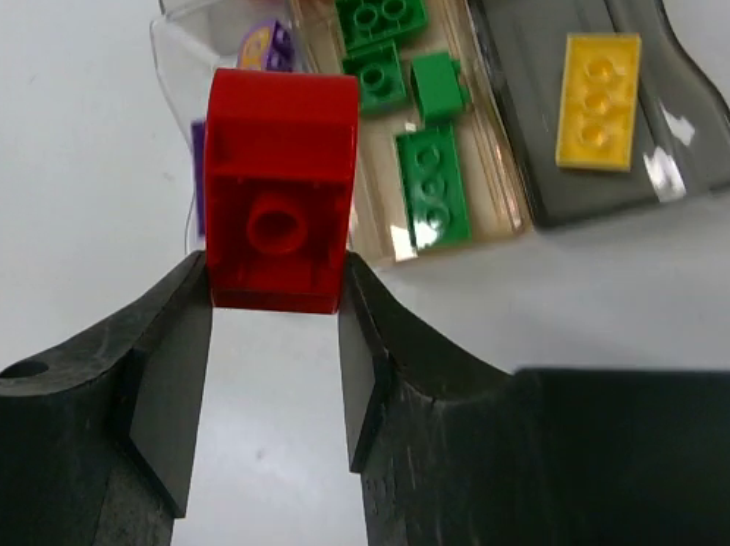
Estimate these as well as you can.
<question>Suppose a fan blew on the yellow lego at (601, 63) from the side that faces away from the centre of the picture. Which way would it get pushed, right or left?</question>
<answer>Left.</answer>
<question>Would shoving the yellow lego at (601, 63) rightward bring it closer to the middle of the picture?</question>
<answer>No.</answer>
